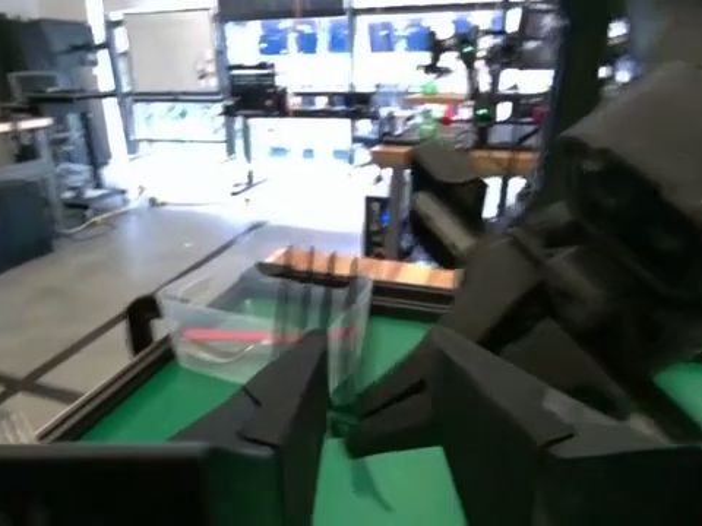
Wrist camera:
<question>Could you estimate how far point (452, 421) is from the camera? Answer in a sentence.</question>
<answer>The camera is 0.09 metres from point (452, 421).</answer>
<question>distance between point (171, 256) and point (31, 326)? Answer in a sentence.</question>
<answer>It comes to 0.94 metres.</answer>
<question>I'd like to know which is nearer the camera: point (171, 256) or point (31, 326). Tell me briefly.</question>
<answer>Point (31, 326), by the look of it.</answer>
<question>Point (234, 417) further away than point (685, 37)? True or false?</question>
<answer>false</answer>
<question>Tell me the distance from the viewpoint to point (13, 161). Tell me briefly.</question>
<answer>Approximately 3.12 metres.</answer>
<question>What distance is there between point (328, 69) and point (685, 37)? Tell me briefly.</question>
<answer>Just about 3.59 metres.</answer>
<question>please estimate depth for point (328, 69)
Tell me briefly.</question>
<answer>Approximately 3.56 metres.</answer>
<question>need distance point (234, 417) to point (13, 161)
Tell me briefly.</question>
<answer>approx 3.88 metres</answer>
